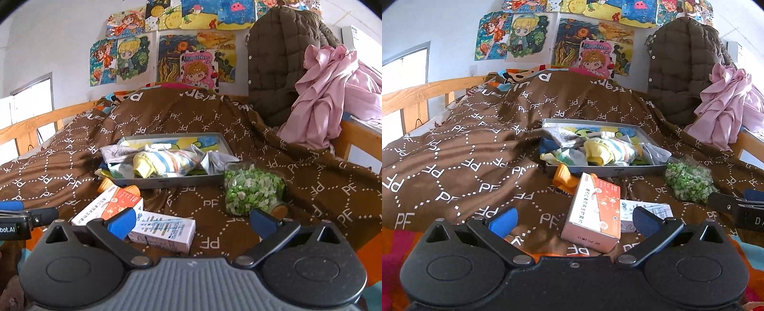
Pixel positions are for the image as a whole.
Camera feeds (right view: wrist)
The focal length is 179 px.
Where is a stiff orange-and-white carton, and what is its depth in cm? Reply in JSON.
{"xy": [593, 211], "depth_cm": 25.9}
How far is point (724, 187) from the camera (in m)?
0.352
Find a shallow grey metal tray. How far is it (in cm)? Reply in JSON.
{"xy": [609, 168], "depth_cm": 40.5}
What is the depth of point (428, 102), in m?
1.024
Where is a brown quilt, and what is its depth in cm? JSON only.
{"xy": [460, 153], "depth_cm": 27.5}
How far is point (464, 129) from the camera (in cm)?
38.5
